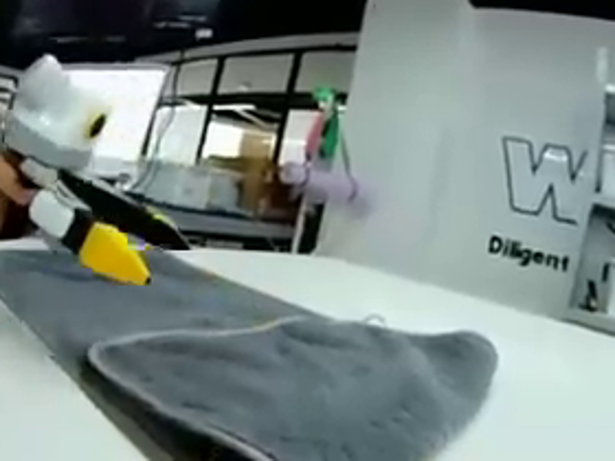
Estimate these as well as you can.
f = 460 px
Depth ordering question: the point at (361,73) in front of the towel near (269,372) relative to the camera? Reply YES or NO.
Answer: NO.
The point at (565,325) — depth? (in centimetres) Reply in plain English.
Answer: The point at (565,325) appears at a camera distance of 96.3cm.
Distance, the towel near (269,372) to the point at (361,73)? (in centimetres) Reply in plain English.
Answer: The real-world distance between the towel near (269,372) and the point at (361,73) is approximately 310.0cm.
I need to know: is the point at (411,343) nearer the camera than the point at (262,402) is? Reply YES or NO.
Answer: NO.
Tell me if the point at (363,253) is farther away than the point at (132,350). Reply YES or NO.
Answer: YES.
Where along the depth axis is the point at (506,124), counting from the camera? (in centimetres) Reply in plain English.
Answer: The camera is separated from the point at (506,124) by 271.6cm.
